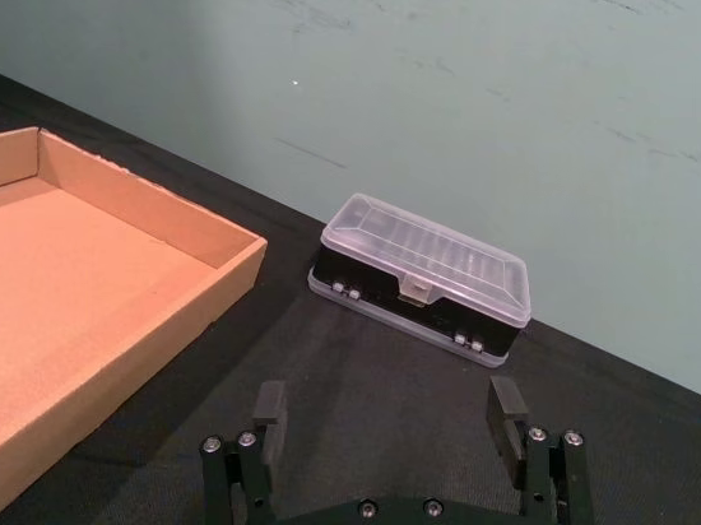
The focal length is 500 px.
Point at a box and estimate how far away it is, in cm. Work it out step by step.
Location: (445, 288)
Endpoints: (321, 236), (527, 322)
Apparent span = √((527 − 321)² + (322 − 236)²) = 223 px
Actual span ≈ 15.2 cm
Distance = focal length × actual span / apparent span = 500 × 15.2 / 223 = 34.1 cm
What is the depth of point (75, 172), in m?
0.367
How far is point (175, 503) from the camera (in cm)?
20.9
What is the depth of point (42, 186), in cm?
37.2
